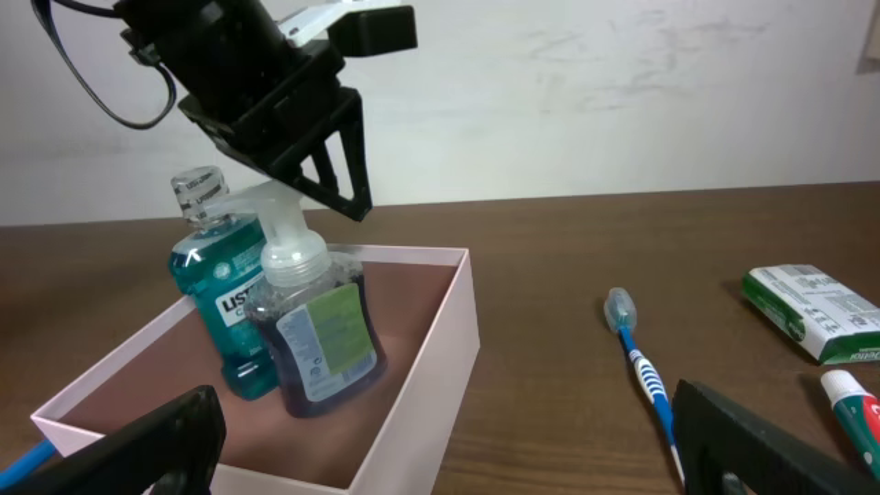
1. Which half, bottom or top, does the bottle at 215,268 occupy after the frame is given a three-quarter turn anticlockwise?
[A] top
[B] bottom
A
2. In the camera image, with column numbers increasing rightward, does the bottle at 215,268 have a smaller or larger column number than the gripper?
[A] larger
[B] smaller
B
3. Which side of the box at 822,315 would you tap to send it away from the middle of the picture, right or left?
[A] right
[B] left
B
